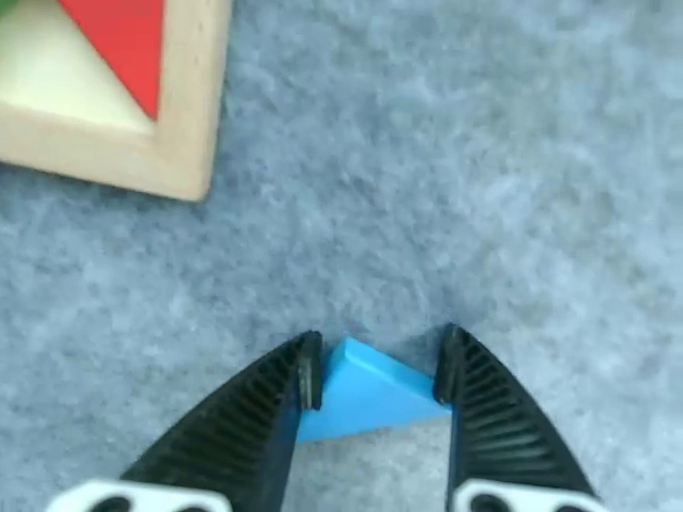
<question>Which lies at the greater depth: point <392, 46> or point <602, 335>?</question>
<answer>Point <602, 335></answer>
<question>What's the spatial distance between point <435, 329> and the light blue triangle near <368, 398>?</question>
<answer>2.2 cm</answer>
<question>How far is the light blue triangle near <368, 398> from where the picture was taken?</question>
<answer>11.0 cm</answer>
